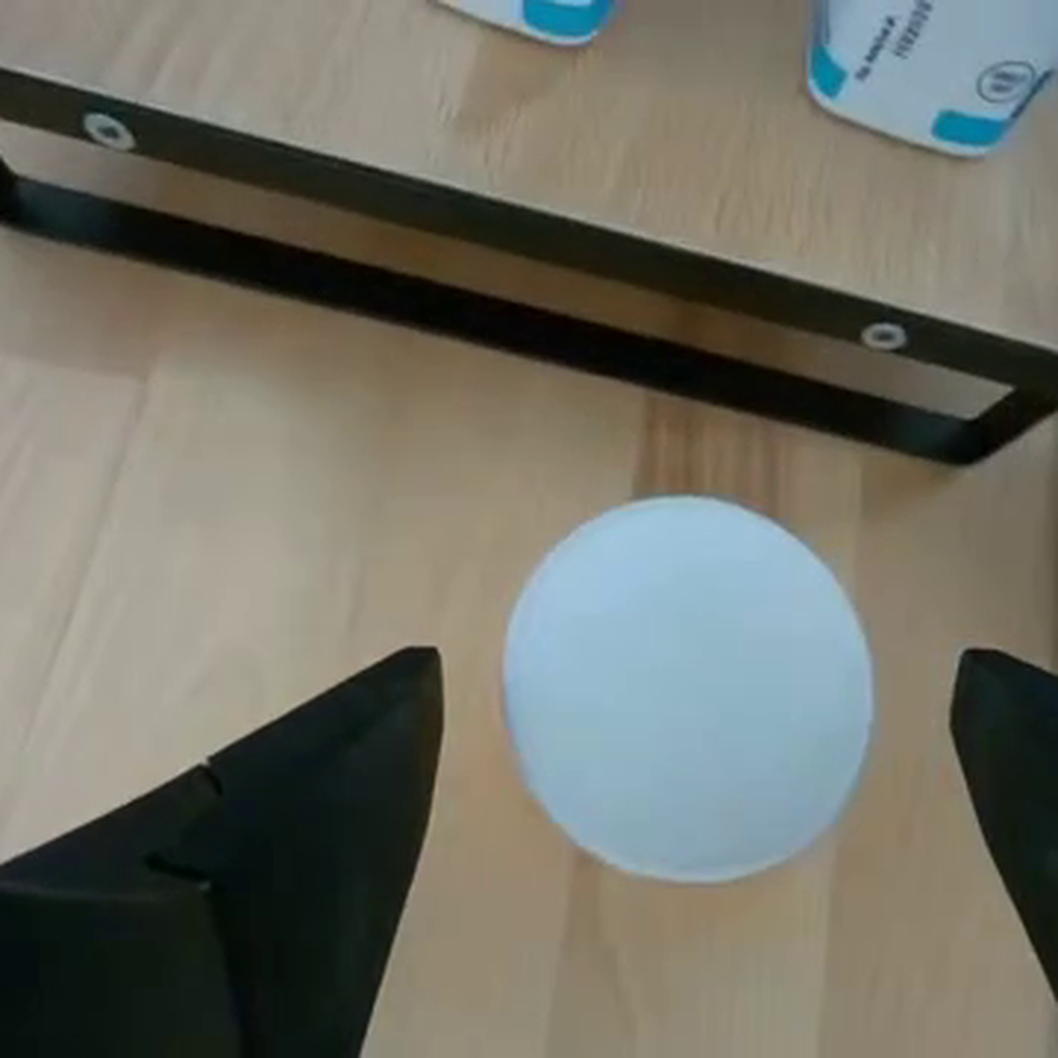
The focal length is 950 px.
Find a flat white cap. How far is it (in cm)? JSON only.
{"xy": [689, 730], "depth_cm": 10.9}
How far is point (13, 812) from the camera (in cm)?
15.4
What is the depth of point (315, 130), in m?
0.15
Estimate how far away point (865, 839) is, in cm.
17.6
